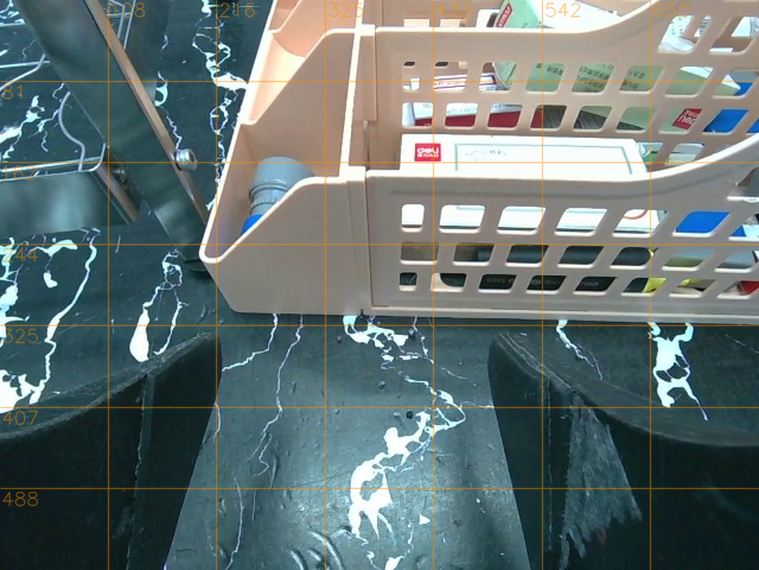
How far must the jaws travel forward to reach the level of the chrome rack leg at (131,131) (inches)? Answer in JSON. {"estimate_in": 2.7}
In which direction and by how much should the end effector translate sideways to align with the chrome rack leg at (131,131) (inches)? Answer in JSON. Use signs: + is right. {"right_in": -3.1}
